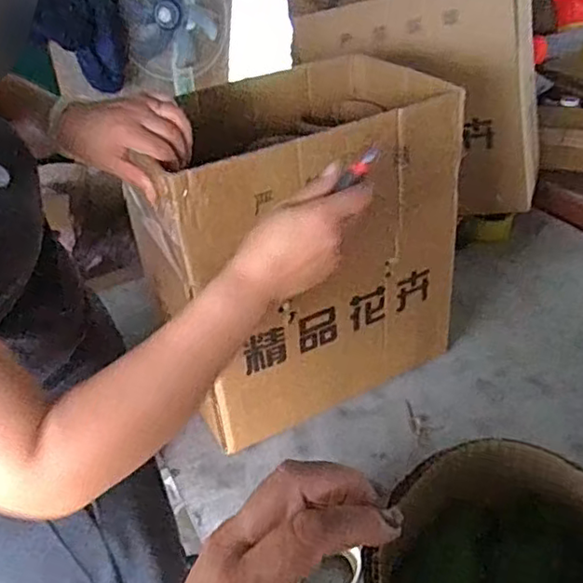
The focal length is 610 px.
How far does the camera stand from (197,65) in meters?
2.125

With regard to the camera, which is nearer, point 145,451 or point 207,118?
point 145,451

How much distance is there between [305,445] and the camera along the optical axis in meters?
0.862

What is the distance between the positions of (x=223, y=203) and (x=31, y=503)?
33.9 centimetres

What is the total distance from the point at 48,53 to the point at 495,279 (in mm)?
1586

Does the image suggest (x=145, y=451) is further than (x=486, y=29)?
No

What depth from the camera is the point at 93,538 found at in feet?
2.435

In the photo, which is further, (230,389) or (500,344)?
(500,344)

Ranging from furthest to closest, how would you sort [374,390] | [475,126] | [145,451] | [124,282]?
[124,282]
[475,126]
[374,390]
[145,451]

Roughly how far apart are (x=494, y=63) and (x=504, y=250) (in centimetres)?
36.1

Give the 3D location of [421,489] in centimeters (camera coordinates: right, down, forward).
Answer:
(6.7, 10.3, 31.7)

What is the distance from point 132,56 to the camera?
209.5 centimetres

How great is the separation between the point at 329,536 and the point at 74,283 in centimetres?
50.5

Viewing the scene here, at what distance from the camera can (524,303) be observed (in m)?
1.065

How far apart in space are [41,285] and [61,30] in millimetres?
1579

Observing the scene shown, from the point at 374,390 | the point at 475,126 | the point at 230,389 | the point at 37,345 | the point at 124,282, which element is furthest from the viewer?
the point at 124,282

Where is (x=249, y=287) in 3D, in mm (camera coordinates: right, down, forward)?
(-36, -4, 523)

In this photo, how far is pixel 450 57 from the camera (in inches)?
40.43

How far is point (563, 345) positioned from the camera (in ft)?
3.151

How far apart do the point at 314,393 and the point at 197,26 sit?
1.595 m

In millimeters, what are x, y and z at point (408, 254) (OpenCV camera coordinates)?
(158, -50, 825)

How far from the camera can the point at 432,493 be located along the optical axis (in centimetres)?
31.6

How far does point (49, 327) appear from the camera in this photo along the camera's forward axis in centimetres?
64.7
